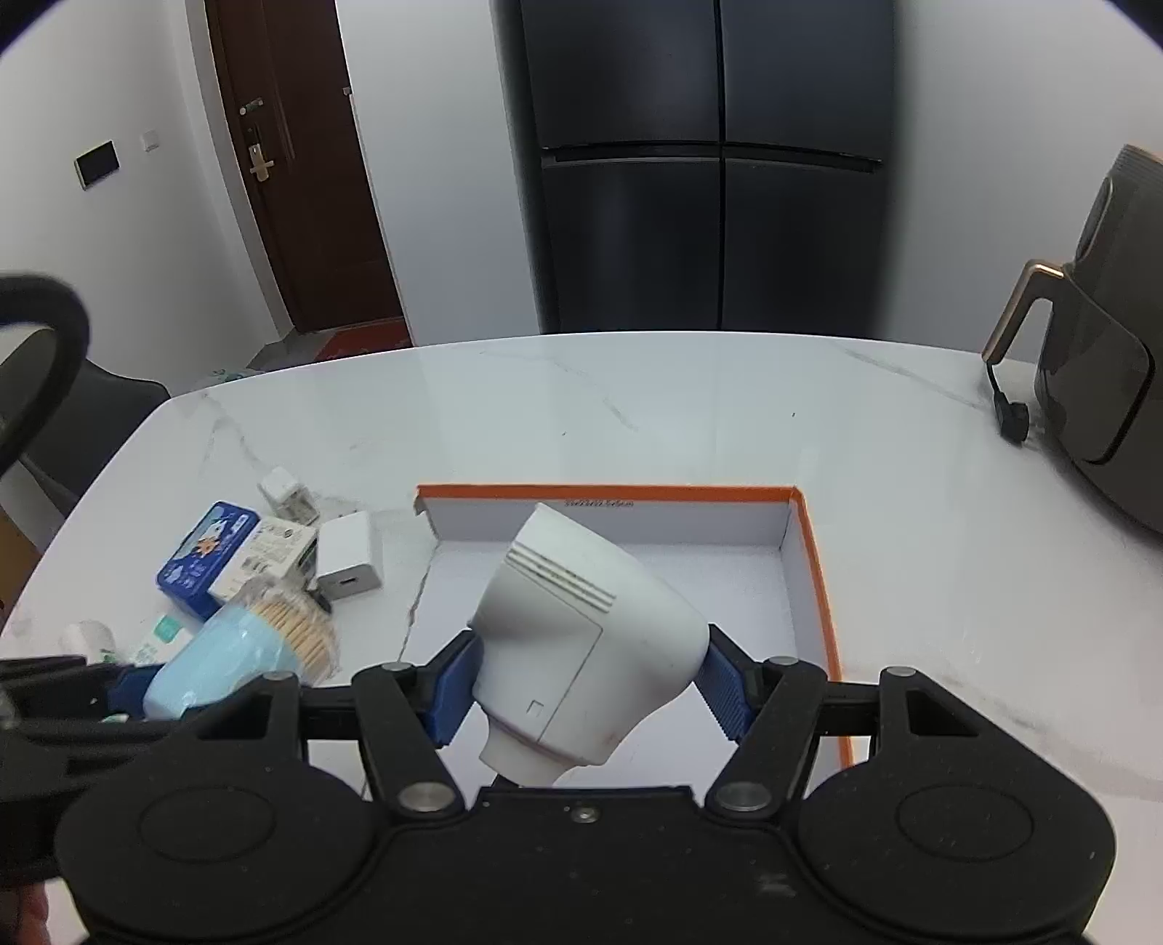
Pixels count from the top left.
| the white plastic appliance range from camera | 113 millimeters. |
| the white plastic appliance width (real) | 46 millimeters. |
